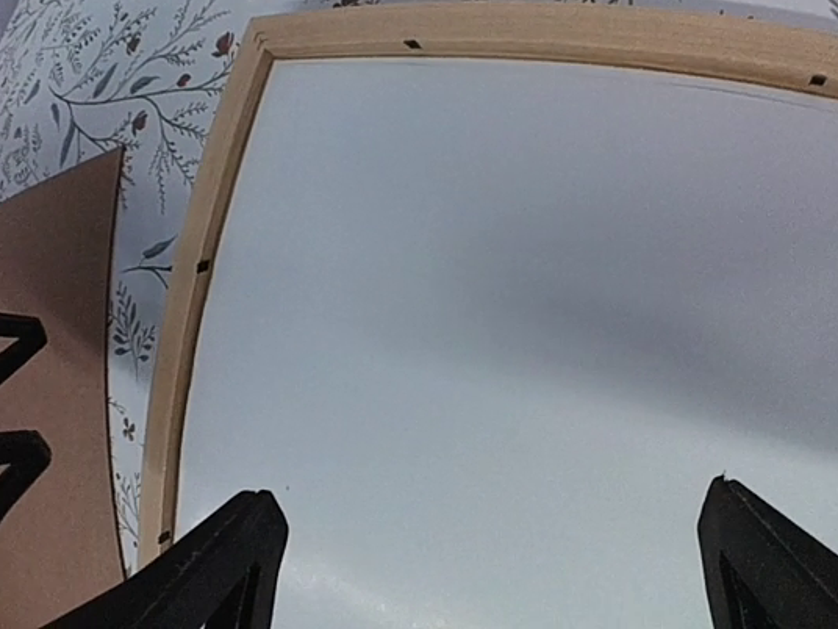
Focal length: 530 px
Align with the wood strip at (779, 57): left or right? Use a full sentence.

The side of the gripper that the wood strip at (779, 57) is on is the right.

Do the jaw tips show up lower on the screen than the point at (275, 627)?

No.

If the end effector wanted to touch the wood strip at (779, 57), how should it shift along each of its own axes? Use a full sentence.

In the end effector's own frame, reaching the wood strip at (779, 57) takes a move of 3.6 inches right, 3.2 inches up and 3.5 inches forward.

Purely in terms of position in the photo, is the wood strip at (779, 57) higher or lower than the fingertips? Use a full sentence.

The wood strip at (779, 57) is higher in the photo.

